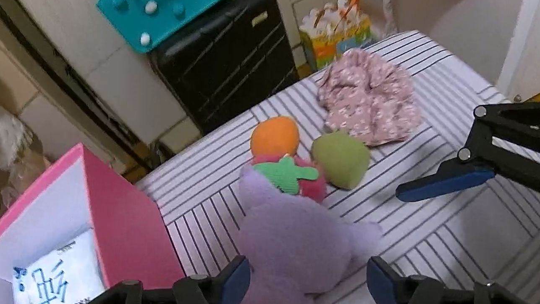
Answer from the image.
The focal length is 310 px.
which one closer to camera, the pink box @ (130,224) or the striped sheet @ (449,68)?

The pink box is closer to the camera.

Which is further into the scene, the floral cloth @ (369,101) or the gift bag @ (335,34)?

the gift bag

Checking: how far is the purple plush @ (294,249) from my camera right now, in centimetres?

Estimated at 19.2 cm.

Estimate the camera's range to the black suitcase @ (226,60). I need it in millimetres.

Maybe 738 mm.

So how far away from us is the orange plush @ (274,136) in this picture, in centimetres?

That's 25.1 cm.

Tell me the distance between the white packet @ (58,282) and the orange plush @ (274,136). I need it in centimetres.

approx 23.4 cm

